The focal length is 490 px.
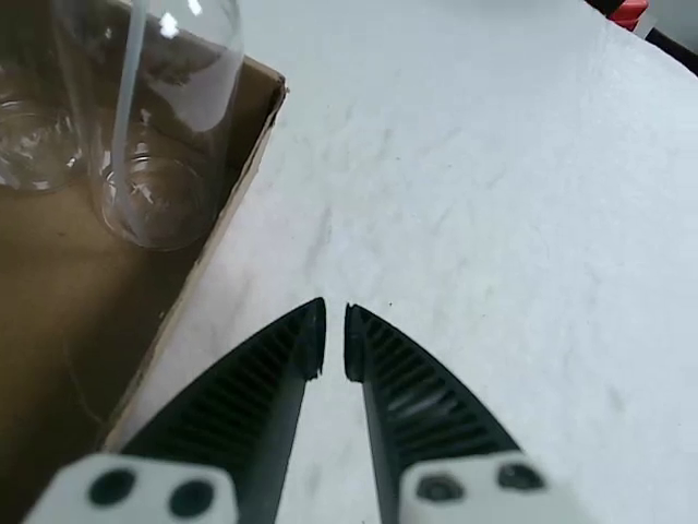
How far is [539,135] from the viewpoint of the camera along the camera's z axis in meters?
0.299

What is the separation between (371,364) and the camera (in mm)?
110

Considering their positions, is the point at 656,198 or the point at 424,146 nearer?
the point at 424,146

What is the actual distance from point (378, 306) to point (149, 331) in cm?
8.8

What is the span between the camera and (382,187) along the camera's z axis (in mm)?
236

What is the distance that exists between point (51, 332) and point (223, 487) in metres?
0.114

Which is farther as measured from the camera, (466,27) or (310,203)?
(466,27)

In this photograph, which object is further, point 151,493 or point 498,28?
point 498,28

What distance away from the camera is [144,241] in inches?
6.97

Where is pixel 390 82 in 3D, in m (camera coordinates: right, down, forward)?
(0.017, -0.100, 0.274)

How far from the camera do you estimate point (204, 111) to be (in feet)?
0.410

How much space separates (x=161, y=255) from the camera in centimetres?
18.0

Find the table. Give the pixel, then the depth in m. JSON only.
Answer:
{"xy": [524, 197], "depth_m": 0.268}

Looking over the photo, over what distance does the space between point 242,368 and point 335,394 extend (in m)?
0.081

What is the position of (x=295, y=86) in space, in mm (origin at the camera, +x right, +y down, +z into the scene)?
(-33, -88, 246)

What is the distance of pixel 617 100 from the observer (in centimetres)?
35.1

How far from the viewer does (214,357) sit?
0.173m

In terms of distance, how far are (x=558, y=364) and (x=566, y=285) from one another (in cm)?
4.5
